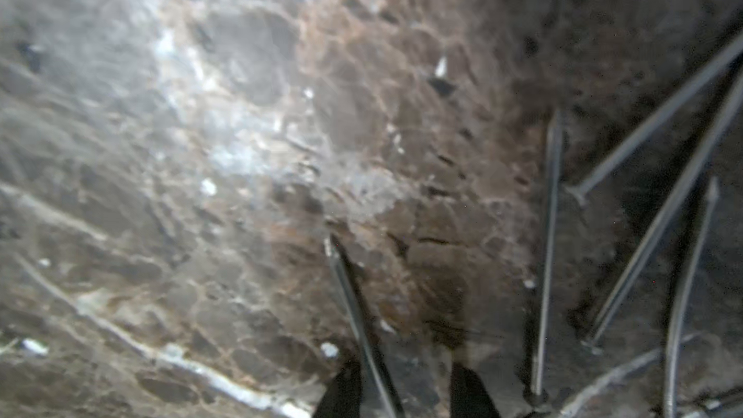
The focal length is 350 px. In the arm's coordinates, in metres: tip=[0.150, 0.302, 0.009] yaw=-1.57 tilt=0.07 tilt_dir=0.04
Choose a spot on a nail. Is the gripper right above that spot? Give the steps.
Nail: pixel (727, 111)
Where the gripper would land: (402, 380)
Error right in the picture ≈ 0.064 m
Error up in the picture ≈ 0.068 m
Picture right, in the arm's axes = (cos(yaw), sin(yaw)) = (cos(-1.57), sin(-1.57)) = (0.001, -1.000)
Picture up, in the arm's axes = (-sin(yaw), cos(yaw)) = (1.000, 0.001)
Move = error right · picture right + error up · picture up = 0.064 · (0.001, -1.000) + 0.068 · (1.000, 0.001) = (0.068, -0.064) m
New position = tip + move = (0.150, 0.302) + (0.068, -0.064) = (0.218, 0.238) m
Distance to move = √(0.068² + (-0.064)²) = 0.093 m
Lined up (within 0.02 m)? 0.093 ≥ 0.02, so no
